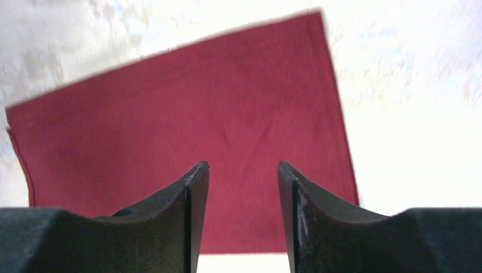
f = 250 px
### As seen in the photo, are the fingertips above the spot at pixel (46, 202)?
Yes

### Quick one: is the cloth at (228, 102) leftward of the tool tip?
Yes

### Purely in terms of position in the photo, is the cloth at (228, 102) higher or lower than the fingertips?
Higher

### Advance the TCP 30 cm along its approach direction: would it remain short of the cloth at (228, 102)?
No

